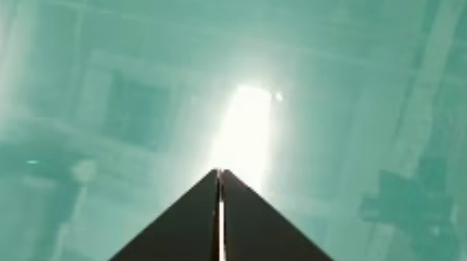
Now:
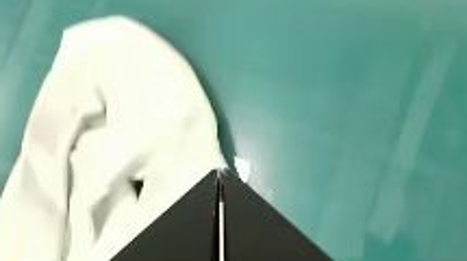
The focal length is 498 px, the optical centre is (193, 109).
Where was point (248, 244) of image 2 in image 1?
on the gripper
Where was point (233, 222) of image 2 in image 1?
on the gripper
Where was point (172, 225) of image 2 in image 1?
on the gripper
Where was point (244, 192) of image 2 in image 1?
on the gripper
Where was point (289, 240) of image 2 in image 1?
on the gripper
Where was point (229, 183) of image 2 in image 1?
on the gripper
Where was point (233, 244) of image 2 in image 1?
on the gripper
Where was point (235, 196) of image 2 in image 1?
on the gripper
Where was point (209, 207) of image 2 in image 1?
on the gripper
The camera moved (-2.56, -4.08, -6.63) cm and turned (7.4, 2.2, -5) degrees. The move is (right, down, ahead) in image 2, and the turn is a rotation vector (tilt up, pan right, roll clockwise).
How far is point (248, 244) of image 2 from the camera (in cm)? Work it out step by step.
Match in image 1: it moves with the camera, so can't triangulate
Depth by eye ≈ 11.3 cm
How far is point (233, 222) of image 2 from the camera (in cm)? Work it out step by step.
Match in image 1: it moves with the camera, so can't triangulate
Depth by eye ≈ 12.4 cm
